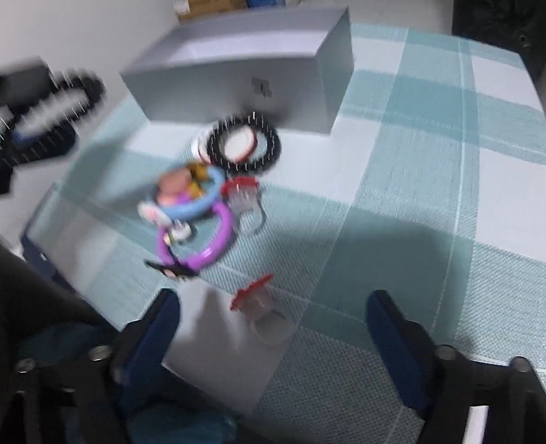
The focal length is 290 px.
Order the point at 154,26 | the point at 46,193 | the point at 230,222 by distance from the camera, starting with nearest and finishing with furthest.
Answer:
the point at 230,222 < the point at 46,193 < the point at 154,26

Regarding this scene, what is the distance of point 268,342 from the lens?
0.428ft

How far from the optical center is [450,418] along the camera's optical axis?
0.044 m

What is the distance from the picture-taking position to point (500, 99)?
0.170 meters

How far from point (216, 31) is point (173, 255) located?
0.223 meters

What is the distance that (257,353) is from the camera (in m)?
0.129

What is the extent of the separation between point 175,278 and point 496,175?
0.206 m

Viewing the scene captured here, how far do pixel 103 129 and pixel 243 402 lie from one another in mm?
310

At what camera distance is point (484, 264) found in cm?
11.9

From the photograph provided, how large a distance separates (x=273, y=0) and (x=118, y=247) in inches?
55.66

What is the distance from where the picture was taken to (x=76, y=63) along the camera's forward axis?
0.743 meters

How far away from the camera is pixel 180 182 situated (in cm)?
17.5

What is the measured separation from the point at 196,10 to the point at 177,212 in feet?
3.776

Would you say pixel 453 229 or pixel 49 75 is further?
pixel 453 229

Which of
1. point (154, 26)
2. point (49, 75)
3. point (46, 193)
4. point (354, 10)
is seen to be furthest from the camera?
point (354, 10)

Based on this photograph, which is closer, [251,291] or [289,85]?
[251,291]

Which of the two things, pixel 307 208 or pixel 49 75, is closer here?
pixel 49 75

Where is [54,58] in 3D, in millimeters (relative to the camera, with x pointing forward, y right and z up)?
(658, -758, 560)

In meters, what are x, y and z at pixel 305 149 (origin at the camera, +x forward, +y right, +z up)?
(0.188, 0.022, 0.048)

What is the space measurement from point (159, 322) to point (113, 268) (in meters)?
0.115

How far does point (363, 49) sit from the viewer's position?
0.799 ft

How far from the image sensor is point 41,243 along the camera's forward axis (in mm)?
213

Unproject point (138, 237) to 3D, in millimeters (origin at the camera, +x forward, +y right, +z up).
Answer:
(184, -93, -11)
